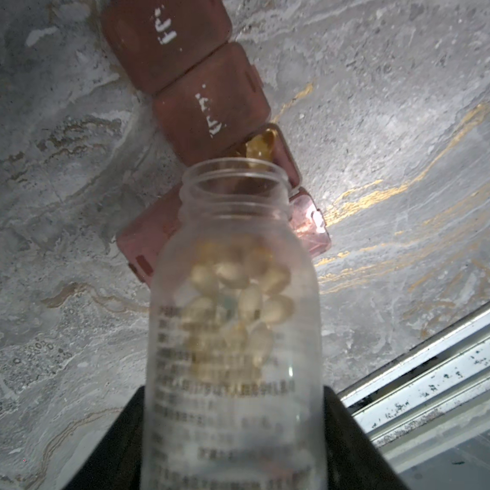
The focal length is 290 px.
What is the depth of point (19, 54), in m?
0.12
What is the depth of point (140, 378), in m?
0.19
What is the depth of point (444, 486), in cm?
21.9
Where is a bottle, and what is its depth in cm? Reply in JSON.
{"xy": [234, 423], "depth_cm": 6.3}
